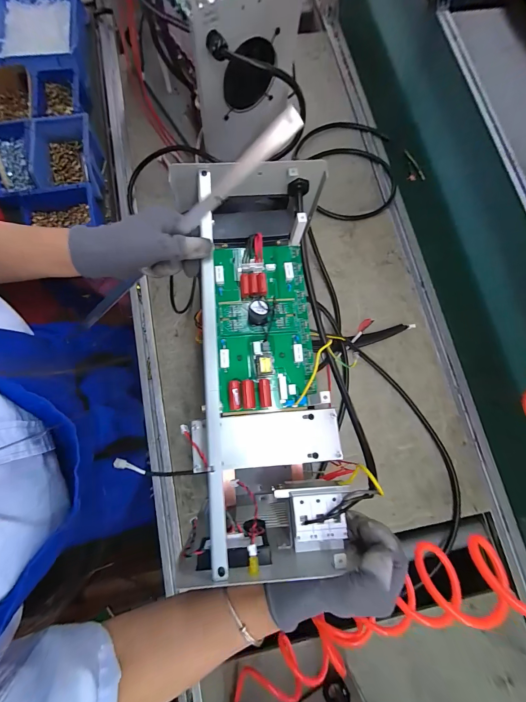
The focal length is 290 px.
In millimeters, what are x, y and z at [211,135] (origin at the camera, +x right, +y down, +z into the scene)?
(-115, -469, 628)

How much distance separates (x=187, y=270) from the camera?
346 mm

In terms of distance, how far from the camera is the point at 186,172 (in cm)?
35.5

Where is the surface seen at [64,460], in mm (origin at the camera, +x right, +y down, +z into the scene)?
(-197, 108, 275)

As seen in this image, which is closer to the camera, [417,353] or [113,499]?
[113,499]

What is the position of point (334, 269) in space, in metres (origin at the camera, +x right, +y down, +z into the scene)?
(0.162, -0.189, 0.682)

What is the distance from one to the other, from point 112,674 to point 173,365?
1.447ft

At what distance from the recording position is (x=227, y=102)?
0.551 metres

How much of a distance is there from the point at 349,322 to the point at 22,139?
0.837 metres

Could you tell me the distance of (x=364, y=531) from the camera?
0.931 ft

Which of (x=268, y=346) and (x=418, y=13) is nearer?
(x=268, y=346)

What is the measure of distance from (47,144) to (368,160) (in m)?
0.769

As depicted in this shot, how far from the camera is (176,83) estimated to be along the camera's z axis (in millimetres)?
756

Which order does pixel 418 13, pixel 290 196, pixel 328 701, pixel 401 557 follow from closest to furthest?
pixel 401 557
pixel 290 196
pixel 328 701
pixel 418 13

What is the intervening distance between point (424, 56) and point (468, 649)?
152.1cm

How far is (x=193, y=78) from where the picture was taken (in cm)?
63.2

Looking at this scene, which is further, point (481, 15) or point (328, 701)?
point (481, 15)

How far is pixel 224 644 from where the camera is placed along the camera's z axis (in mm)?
275

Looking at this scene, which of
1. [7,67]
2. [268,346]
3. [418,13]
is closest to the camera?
[268,346]

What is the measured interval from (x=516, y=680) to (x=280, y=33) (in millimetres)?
1207

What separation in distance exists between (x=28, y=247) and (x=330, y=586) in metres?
0.446

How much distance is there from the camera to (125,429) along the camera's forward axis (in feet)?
1.570

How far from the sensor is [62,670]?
21.3cm
